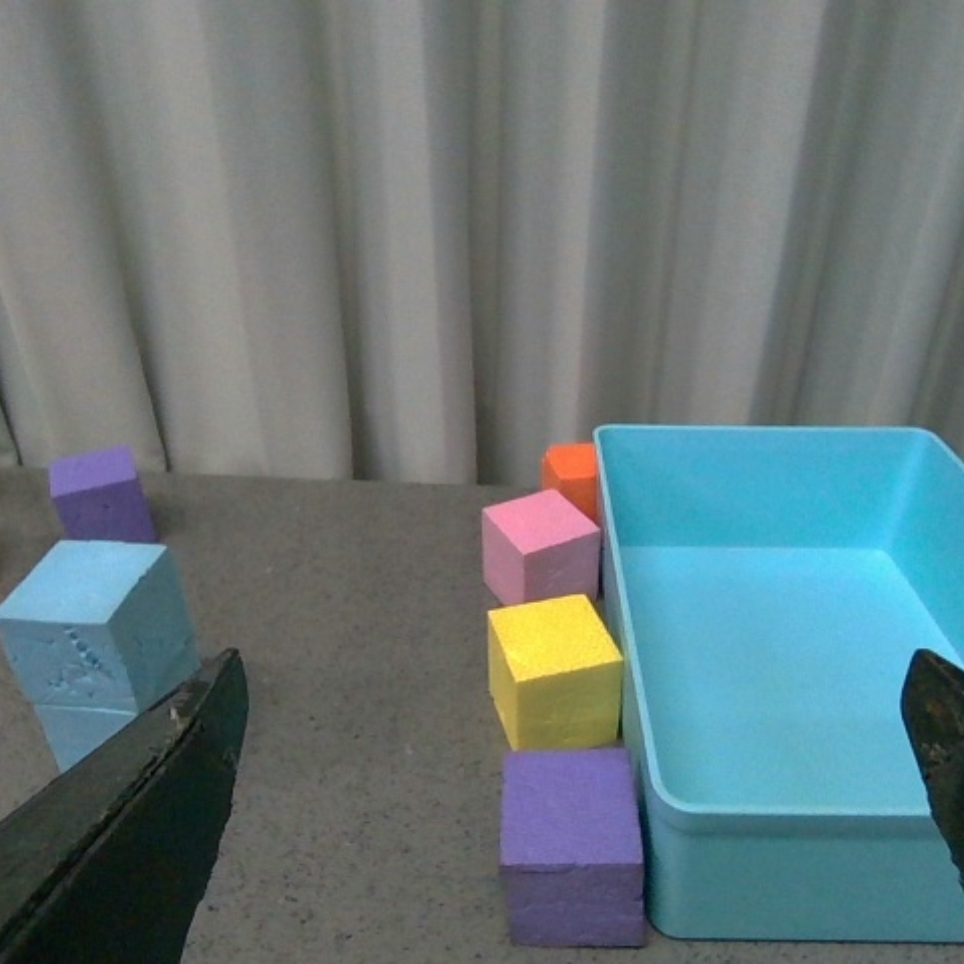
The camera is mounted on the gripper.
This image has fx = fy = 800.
To get the tool pointing straight at the purple cube at x=569, y=814, which way do I go and by how much? (Unit: inches) Count right and up as positive. -> 0.9, -8.5
How far forward until the jaws are level with the purple cube at x=569, y=814? (Unit: inches) -> 5.8
